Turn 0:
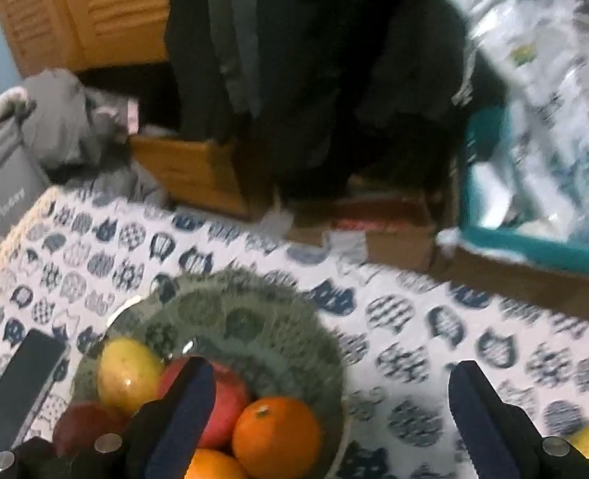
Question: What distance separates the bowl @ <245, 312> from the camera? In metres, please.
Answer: 0.364 m.

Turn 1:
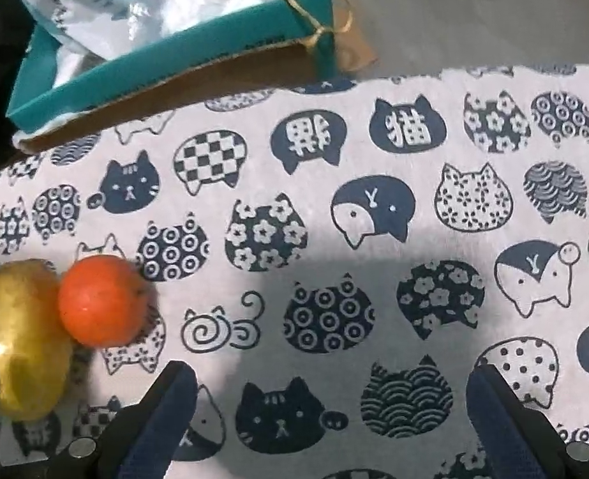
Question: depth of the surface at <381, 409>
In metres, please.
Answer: 0.156 m.

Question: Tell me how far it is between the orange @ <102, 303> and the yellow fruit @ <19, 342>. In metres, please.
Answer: 0.044 m.

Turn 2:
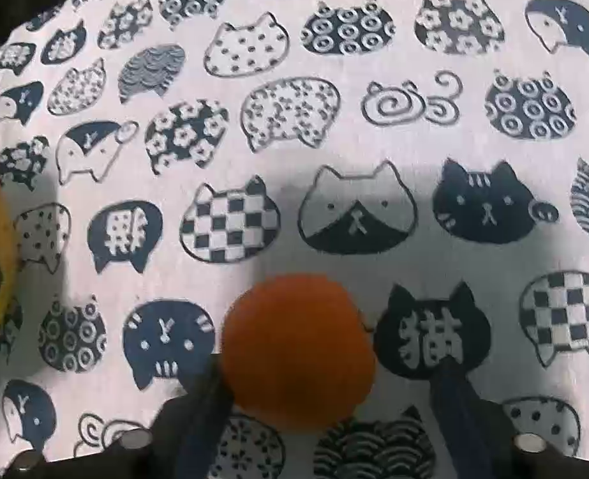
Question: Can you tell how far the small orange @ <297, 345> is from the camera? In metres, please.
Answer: 0.091 m.

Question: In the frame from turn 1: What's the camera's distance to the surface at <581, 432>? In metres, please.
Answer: 0.126 m.

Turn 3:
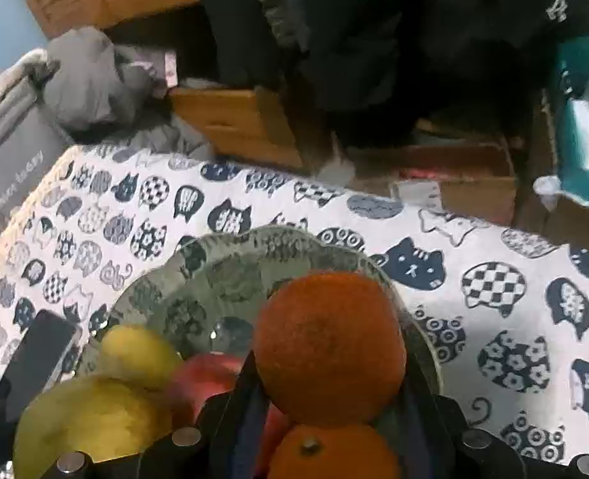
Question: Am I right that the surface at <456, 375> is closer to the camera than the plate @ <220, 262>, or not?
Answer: Yes.

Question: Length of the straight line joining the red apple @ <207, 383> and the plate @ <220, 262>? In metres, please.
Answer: 0.135 m.

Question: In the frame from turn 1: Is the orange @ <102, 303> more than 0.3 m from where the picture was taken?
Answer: No.

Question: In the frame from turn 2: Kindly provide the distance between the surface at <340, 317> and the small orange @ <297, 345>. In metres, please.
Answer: 0.012 m.

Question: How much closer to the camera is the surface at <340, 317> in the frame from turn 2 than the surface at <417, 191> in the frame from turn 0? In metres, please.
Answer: 0.651 m.

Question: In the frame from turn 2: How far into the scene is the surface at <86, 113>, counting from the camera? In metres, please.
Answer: 0.197 m.

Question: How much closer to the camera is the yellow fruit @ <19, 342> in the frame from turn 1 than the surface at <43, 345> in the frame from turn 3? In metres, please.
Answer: 0.175 m.

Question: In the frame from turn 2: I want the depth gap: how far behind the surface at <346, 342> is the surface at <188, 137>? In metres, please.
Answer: 0.080 m.

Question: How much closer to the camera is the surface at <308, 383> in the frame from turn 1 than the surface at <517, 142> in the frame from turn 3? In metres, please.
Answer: 0.393 m.

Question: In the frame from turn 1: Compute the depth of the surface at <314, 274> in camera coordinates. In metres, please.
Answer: 0.182 m.

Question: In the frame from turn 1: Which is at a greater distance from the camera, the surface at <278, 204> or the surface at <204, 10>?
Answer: The surface at <204, 10>.

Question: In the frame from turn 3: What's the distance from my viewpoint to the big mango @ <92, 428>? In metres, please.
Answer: 0.113 m.

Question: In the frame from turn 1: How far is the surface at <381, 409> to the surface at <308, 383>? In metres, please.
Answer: 0.034 m.

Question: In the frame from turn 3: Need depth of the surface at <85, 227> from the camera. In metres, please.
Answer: 0.383 m.

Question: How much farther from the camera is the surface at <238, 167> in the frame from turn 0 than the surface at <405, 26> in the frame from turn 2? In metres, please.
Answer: 0.677 m.

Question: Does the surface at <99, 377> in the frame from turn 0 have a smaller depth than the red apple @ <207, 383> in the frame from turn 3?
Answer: No.

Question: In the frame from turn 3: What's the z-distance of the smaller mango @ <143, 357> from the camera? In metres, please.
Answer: 0.211 m.

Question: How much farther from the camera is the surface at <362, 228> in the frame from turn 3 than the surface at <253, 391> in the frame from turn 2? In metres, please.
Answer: 0.165 m.

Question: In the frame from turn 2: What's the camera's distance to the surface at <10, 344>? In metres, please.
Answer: 0.164 m.

